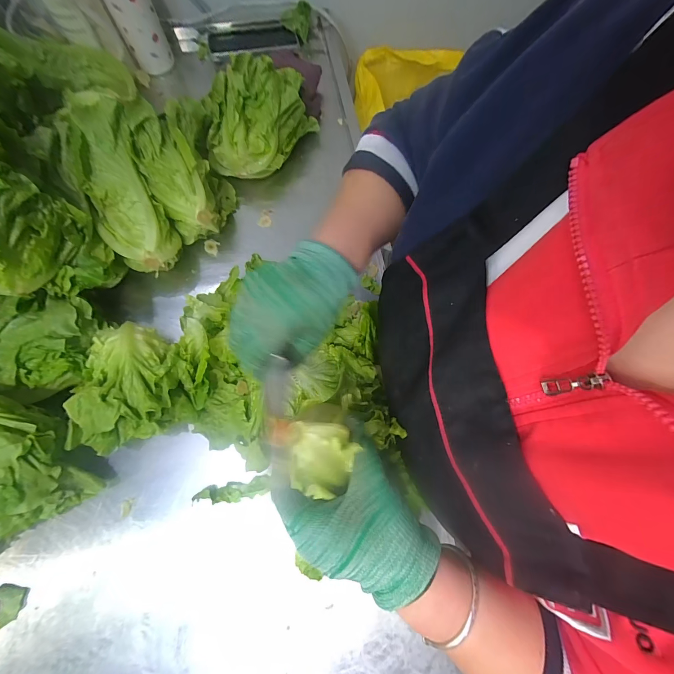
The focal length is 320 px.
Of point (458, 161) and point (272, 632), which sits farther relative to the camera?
point (272, 632)

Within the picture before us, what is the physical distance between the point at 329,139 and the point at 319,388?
46.6 centimetres

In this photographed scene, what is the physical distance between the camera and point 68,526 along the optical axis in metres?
0.40

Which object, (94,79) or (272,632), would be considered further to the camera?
(94,79)

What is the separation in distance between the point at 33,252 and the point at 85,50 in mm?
366

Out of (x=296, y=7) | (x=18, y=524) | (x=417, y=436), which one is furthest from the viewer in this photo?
(x=296, y=7)

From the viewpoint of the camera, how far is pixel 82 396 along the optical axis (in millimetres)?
351

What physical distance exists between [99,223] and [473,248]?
44.6 cm

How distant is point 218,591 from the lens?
1.287 ft

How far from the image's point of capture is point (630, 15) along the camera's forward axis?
5.78 inches

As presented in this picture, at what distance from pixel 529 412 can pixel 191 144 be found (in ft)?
1.68

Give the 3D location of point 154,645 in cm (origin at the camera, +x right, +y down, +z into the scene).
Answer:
(-21.3, 36.1, 37.0)

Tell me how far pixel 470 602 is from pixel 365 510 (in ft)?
0.32

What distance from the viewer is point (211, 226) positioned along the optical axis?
45.7 centimetres

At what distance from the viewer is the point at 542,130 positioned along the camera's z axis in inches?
6.81

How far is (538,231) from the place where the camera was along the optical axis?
0.19 meters

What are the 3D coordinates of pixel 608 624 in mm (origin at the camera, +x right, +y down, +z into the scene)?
(137, 145, 159)

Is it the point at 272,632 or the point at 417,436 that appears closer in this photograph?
the point at 417,436

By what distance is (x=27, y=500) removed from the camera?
1.074ft

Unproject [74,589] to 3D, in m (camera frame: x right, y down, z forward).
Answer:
(-0.317, 0.305, 0.381)

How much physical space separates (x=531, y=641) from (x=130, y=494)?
447 mm

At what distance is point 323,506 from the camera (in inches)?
8.11

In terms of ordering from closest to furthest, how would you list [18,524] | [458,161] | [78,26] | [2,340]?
[458,161] < [18,524] < [2,340] < [78,26]
